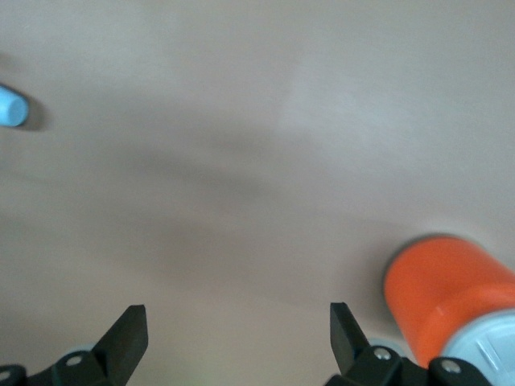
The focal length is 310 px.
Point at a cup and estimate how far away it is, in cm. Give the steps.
Location: (10, 106)
Endpoints: (14, 90), (14, 127)
Apparent size = 127 - 90 = 37 px
Physical size ≈ 6.2 cm
Depth = focal length * physical size / apparent size = 310 * 6.2 / 37 = 51.9 cm
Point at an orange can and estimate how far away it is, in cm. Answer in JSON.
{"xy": [447, 293], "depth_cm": 37.3}
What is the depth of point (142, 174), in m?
0.56
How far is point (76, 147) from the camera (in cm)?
56.2
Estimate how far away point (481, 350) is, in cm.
33.8
